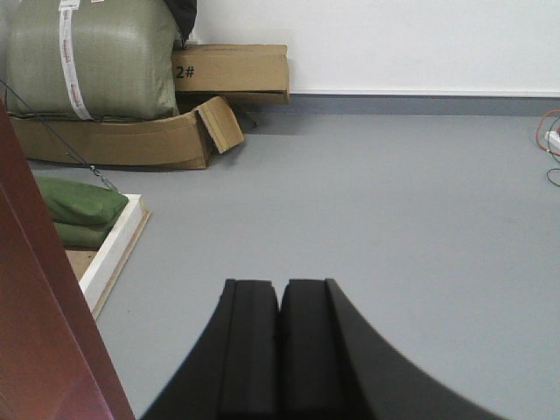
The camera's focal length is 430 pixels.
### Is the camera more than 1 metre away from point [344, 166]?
Yes

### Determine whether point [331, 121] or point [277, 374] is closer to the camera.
Point [277, 374]

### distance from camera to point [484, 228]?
1.52 metres

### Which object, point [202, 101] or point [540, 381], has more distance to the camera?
Point [202, 101]

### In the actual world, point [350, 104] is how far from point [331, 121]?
0.14 metres

